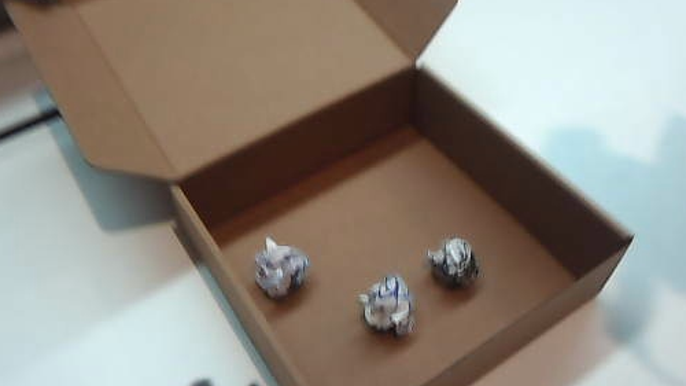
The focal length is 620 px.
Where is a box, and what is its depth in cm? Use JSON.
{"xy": [224, 47], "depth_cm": 45.8}
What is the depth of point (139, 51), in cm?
45.4
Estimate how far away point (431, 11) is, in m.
0.451
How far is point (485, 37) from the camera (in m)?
0.560
